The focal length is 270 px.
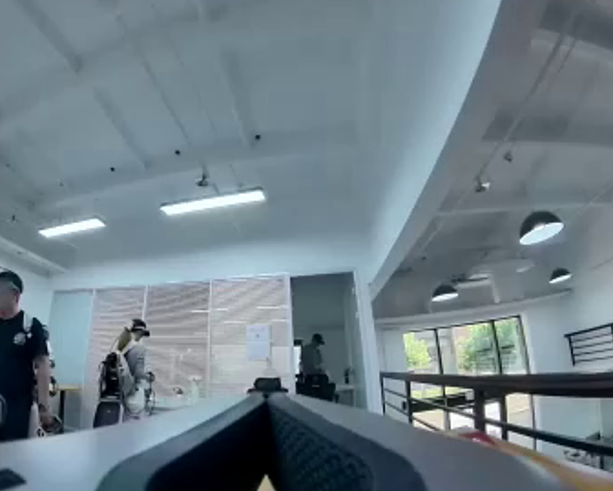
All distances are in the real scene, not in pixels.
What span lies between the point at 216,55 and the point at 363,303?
128.17 inches

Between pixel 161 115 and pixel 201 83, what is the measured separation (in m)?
0.66

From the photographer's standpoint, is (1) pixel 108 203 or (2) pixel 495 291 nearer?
(1) pixel 108 203

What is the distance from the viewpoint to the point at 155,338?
3.41 meters

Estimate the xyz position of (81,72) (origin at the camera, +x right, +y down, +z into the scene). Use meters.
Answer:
(-2.206, -1.815, 1.966)

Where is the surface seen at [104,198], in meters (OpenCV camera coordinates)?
(-3.098, -0.779, 3.551)

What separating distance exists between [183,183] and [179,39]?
192.6 cm

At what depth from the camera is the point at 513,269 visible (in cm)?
502.6

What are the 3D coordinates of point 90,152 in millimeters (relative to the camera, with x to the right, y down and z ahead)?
(-2840, -1296, 2905)

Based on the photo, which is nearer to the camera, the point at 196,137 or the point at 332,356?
the point at 196,137

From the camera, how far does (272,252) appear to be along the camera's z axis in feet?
12.73

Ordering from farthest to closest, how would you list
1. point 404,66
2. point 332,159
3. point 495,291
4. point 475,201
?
point 495,291, point 475,201, point 332,159, point 404,66

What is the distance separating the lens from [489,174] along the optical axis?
147.75 inches

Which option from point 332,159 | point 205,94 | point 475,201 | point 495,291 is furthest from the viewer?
point 495,291

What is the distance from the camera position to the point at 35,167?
9.318ft

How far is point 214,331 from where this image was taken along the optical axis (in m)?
3.44

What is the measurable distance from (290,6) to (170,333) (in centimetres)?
402.8

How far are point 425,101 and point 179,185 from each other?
10.491 ft

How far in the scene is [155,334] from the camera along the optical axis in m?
3.43

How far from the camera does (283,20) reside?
6.634 ft

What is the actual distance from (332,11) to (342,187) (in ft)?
7.87

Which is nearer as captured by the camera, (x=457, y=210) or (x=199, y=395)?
(x=199, y=395)

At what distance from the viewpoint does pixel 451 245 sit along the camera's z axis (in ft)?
18.86
